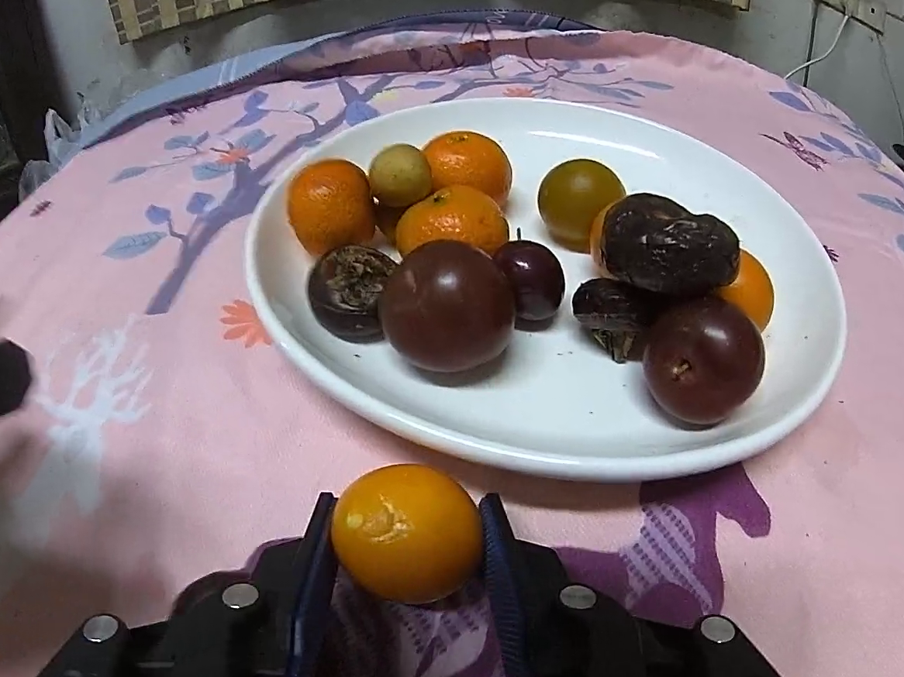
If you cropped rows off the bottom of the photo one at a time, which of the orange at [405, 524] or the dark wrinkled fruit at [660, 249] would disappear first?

the orange

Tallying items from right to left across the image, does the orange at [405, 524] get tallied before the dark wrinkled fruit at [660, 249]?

no

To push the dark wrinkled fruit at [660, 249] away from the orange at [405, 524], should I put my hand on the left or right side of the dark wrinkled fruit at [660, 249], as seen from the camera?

left

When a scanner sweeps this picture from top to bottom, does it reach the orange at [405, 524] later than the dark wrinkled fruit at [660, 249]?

yes

